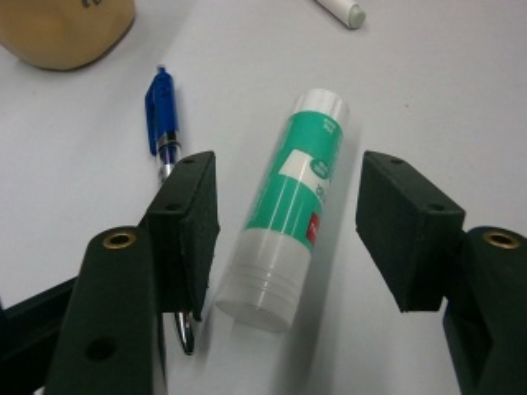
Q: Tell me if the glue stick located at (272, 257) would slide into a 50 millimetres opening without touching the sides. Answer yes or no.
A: yes
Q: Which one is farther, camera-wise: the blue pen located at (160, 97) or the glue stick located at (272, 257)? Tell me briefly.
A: Farther: the blue pen
